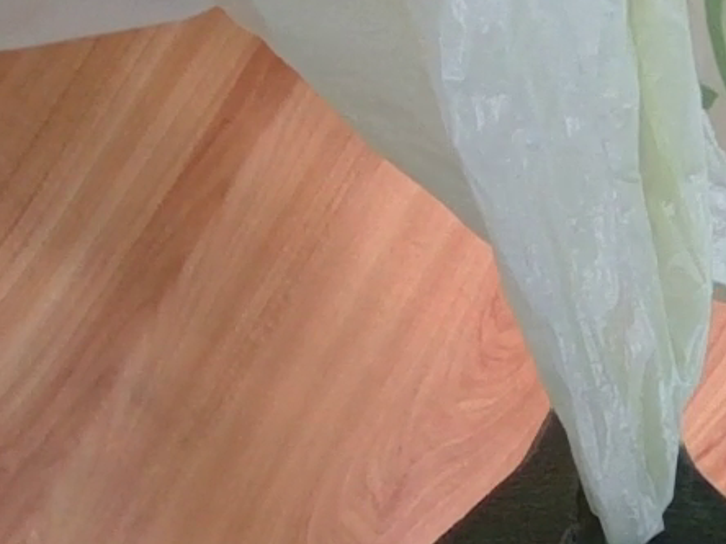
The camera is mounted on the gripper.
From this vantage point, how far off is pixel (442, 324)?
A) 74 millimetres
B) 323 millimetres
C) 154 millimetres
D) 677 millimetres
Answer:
B)
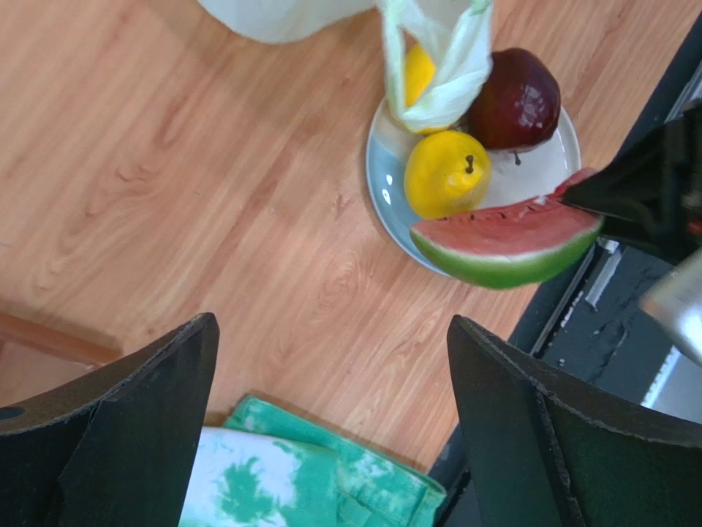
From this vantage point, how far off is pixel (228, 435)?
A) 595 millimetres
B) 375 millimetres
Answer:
B)
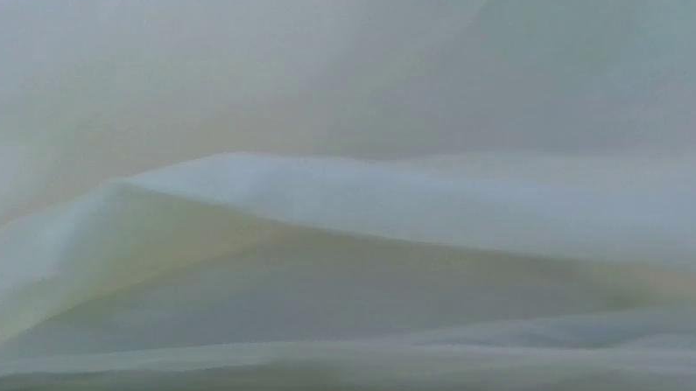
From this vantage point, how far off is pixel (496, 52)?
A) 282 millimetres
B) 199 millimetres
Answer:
B)
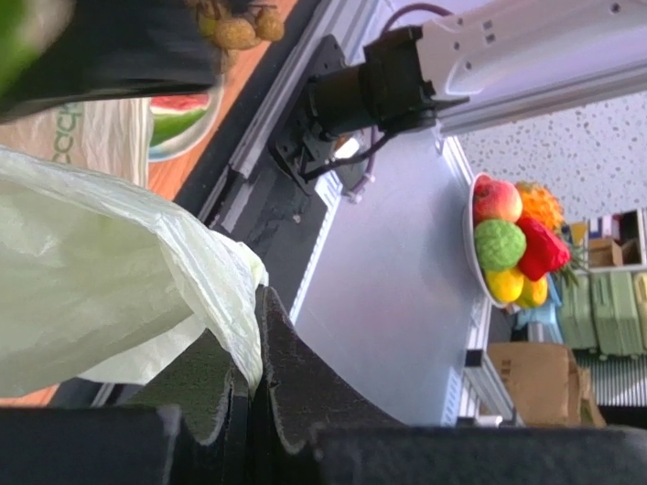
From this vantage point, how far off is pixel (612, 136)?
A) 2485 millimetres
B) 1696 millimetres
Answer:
A)
